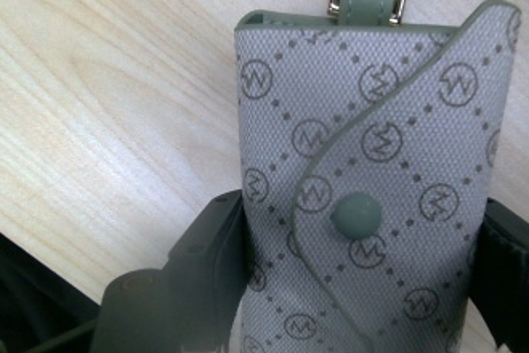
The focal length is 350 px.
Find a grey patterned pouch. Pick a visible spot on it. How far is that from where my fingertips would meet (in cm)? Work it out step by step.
Where the fingertips would meet: at (345, 219), depth: about 11.2 cm
Grey patterned pouch: at (374, 100), depth: about 6.9 cm
Ahead = object depth - fingertip depth = 6.9 - 11.2 = -4.3 cm
Right of the fingertips: about 0.2 cm
Down from the fingertips: about -2.7 cm
Distance = sqrt(ahead^2 + right^2 + down^2) = sqrt((-4.3)^2 + 0.2^2 + (-2.7)^2) = 5.1 cm
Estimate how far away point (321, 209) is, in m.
0.07
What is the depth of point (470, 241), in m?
0.08
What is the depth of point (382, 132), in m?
0.07
